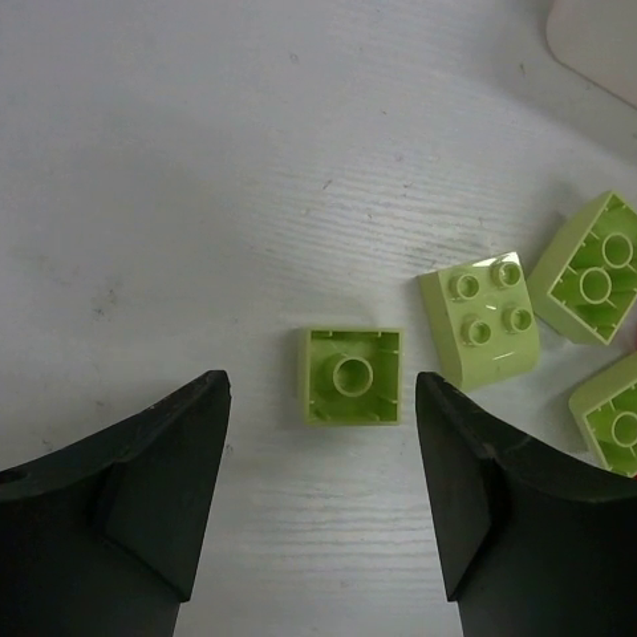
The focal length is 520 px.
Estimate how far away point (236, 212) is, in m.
0.178
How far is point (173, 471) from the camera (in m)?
0.101
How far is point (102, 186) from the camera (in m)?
0.168
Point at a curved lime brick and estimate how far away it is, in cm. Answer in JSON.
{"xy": [587, 282], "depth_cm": 19.0}
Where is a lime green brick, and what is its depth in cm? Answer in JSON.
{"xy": [477, 301], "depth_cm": 17.7}
